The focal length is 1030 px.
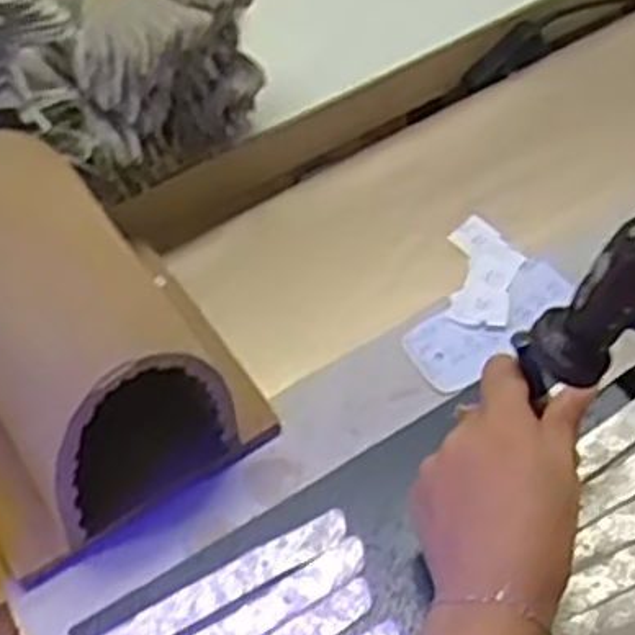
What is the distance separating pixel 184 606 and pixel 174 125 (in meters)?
0.30

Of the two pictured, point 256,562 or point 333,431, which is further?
point 333,431

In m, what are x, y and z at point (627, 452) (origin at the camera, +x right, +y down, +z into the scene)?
(0.156, 0.068, 0.506)

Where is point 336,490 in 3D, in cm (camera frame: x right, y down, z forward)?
(1.0, 8.8, 51.5)

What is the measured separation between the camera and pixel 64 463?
0.49 meters

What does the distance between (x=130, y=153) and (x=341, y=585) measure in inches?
11.30

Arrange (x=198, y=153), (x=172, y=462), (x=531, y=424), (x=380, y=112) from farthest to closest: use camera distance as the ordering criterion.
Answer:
(x=380, y=112)
(x=198, y=153)
(x=172, y=462)
(x=531, y=424)

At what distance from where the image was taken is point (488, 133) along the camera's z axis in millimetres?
717

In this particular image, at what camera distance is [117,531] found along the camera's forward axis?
562 mm

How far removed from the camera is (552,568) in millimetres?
412

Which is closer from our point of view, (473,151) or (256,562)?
(256,562)

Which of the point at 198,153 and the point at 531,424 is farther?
the point at 198,153

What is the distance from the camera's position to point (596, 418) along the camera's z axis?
52.2 centimetres

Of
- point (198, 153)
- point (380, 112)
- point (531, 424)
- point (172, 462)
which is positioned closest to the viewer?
point (531, 424)

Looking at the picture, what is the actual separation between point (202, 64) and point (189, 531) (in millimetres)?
275

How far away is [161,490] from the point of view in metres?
0.57

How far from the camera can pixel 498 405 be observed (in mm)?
459

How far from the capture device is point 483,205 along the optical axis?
2.271ft

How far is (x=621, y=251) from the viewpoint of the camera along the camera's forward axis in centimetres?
32.0

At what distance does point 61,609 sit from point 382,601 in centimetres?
17.9

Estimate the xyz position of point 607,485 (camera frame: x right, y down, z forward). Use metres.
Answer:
(0.144, 0.083, 0.497)

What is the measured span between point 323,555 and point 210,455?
11.1 centimetres

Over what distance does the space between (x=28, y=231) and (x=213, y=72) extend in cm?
15.7
